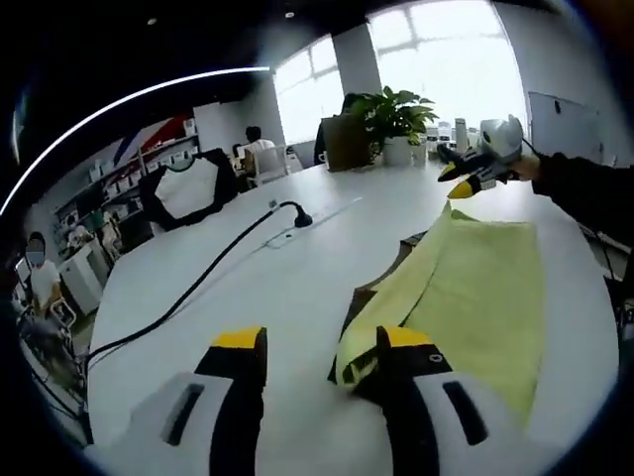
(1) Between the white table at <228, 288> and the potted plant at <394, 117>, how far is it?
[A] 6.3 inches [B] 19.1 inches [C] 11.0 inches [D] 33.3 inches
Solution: [D]
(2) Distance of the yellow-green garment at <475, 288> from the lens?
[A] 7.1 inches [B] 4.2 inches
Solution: [A]
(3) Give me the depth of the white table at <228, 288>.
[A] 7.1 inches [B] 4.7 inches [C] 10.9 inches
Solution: [C]
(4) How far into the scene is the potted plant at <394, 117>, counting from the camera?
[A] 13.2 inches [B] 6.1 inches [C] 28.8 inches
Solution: [C]
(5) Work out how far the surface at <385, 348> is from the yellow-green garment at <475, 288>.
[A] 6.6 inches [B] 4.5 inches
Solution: [A]
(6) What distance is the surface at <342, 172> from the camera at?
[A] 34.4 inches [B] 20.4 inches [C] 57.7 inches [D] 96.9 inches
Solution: [A]
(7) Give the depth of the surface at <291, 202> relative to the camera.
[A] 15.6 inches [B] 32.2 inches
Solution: [A]
